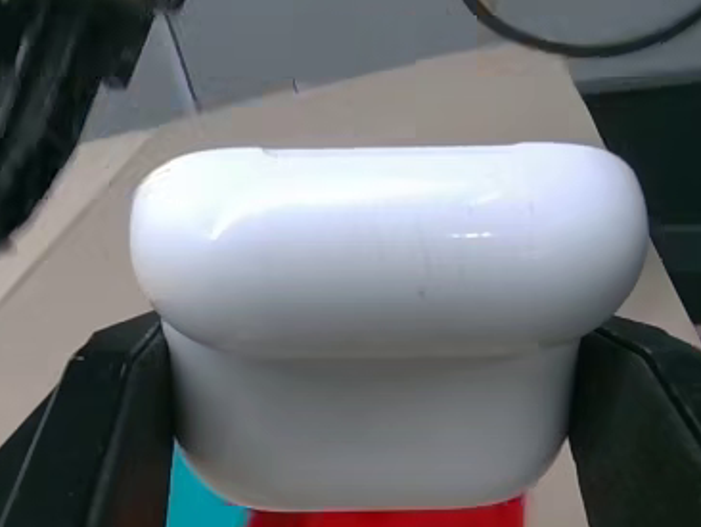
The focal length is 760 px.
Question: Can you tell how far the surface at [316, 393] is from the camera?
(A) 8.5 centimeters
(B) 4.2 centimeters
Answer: A

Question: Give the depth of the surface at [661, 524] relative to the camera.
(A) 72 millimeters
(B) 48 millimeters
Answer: A

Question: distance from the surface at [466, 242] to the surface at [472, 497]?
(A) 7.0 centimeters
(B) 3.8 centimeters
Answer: B

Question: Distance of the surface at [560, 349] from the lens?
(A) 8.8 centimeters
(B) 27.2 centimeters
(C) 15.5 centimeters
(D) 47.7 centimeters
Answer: A

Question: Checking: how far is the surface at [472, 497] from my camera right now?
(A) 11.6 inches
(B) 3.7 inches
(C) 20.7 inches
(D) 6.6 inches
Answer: B

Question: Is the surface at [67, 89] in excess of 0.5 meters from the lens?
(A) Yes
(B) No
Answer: B

